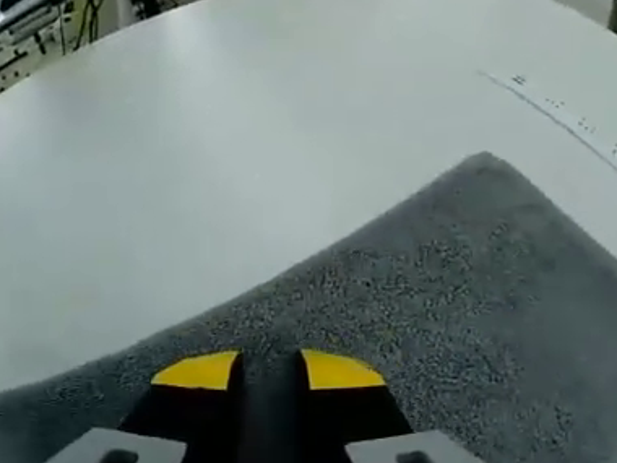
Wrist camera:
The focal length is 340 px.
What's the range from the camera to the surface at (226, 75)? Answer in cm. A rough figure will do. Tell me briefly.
The distance between the lens and the surface at (226, 75) is 29 centimetres.

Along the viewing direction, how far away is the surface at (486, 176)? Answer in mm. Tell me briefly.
The surface at (486, 176) appears at a camera distance of 202 millimetres.

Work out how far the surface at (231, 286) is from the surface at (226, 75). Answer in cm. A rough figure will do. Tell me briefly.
As the crow flies, the surface at (231, 286) to the surface at (226, 75) is 22 centimetres.

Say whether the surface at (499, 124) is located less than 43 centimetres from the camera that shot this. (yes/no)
yes

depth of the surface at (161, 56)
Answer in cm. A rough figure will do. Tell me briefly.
The range from the camera to the surface at (161, 56) is 34 centimetres.

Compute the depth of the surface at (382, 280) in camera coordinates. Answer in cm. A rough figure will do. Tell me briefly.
In this image, the depth of the surface at (382, 280) is roughly 16 centimetres.

